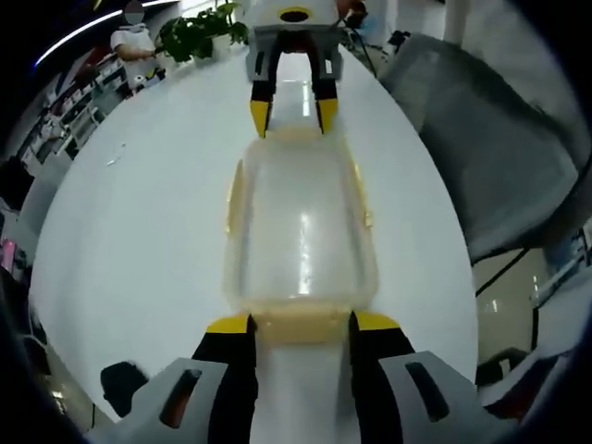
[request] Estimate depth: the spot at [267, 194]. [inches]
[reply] It's about 7.5 inches away.
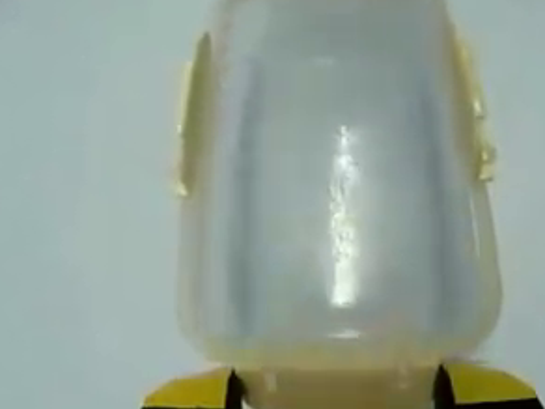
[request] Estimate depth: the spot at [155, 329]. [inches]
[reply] It's about 7.9 inches away.
